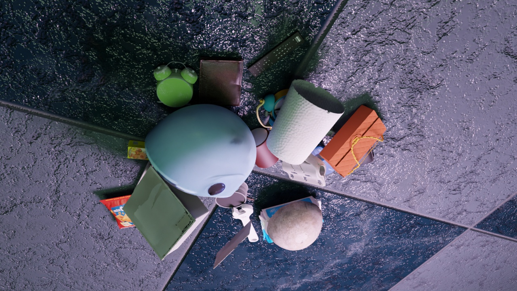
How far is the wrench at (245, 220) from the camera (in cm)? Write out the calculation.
Opposite edges: (244, 203), (251, 242)
Actual span across the view ~ 12.6 cm
Span in pixels = sqrt((251 - 244)**2 + (242 - 203)**2) = 40 px
Focal length ~ 370 px
Distance from the camera = focal length * actual span / span in pixels = 370 * 12.6 / 40 = 116.5 cm
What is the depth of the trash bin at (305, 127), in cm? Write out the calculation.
Opposite edges: (321, 88), (284, 162)
Actual span across the view ~ 19.2 cm
Span in pixels = sqrt((321 - 284)**2 + (162 - 88)**2) = 83 px
Distance from the camera = focal length * actual span / span in pixels = 370 * 19.2 / 83 = 85.6 cm
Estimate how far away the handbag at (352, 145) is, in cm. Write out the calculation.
Opposite edges: (377, 115), (331, 167)
Actual span across the view ~ 18.2 cm
Span in pixels = sqrt((377 - 331)**2 + (167 - 115)**2) = 69 px
Distance from the camera = focal length * actual span / span in pixels = 370 * 18.2 / 69 = 97.6 cm
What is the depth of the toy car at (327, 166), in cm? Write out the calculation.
Opposite edges: (316, 146), (328, 175)
Actual span across the view ~ 9.0 cm
Span in pixels = sqrt((328 - 316)**2 + (175 - 146)**2) = 31 px
Distance from the camera = focal length * actual span / span in pixels = 370 * 9.0 / 31 = 107.4 cm
